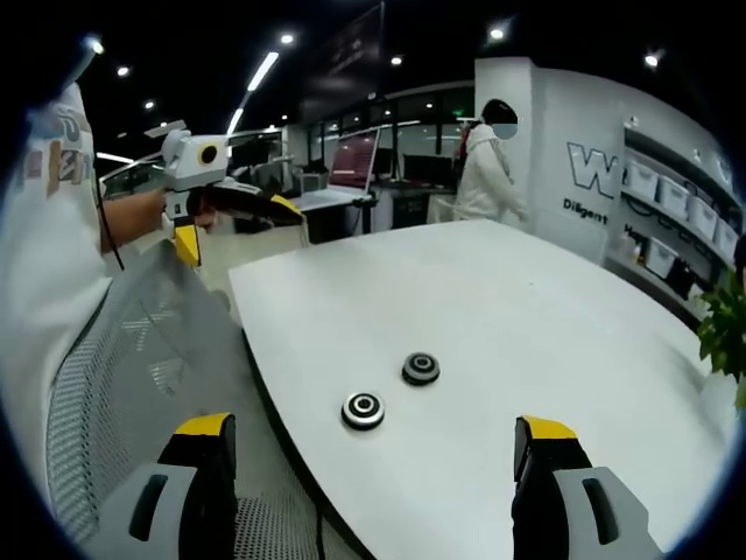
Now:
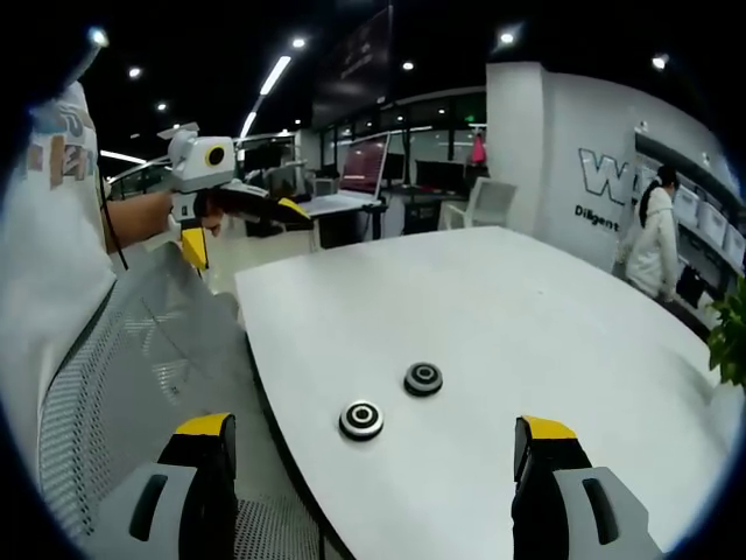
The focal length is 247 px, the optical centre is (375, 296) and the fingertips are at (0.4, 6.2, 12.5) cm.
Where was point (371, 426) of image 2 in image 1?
[373, 416]
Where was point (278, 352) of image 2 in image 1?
[275, 347]
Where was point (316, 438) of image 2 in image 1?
[319, 427]
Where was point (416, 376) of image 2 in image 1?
[414, 365]
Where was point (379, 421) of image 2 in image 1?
[380, 411]
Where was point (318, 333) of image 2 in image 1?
[315, 326]
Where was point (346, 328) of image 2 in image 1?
[342, 321]
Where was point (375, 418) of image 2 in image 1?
[377, 407]
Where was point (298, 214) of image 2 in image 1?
[290, 210]
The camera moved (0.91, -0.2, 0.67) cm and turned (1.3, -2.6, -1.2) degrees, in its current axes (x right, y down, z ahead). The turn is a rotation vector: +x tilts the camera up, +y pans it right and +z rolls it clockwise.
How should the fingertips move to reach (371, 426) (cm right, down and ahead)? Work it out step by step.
In image 1: (373, 416)
Lens distortion: small
With the camera's turn undone = (373, 416) rotated by (-1.3, 2.6, 1.2) degrees = (382, 423)
Shift in x = 382 - 371 = 11 px
Pixels from centre = 382 - 375 = 7 px
Depth = (focal length × move right - pixels from centre × move ahead) / shift = (247 × 0.91 - 7 × 0.67) / 11 = (224.77 - 4.69) / 11 = 220.08 / 11 = 20.0 cm
Right of the camera ≈ -0.4 cm
Down from the camera ≈ 11.7 cm
From the fingertips = (right, down, depth) - fingertips = (-0.4, 11.7, 20.0) - (0.4, 6.2, 12.5) = (-0.8, 5.5, 7.5) cm
Would closing now pinch that exact spot? no
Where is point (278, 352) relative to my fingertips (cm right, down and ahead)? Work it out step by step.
In image 1: (275, 347)
Lens distortion: small
With the camera's turn undone = (275, 347) rotated by (-1.3, 2.6, 1.2) degrees = (286, 350)
Shift in x = 286 - 278 = 8 px, too small to triangulate
Estimated depth ≈ 31.3 cm
Right of the camera ≈ -13.4 cm
Down from the camera ≈ 7.7 cm
From the fingertips = (right, down, depth) - fingertips = (-13.4, 7.7, 31.3) - (0.4, 6.2, 12.5) = (-13.8, 1.5, 18.8) cm
Would closing now pinch that exact spot? no
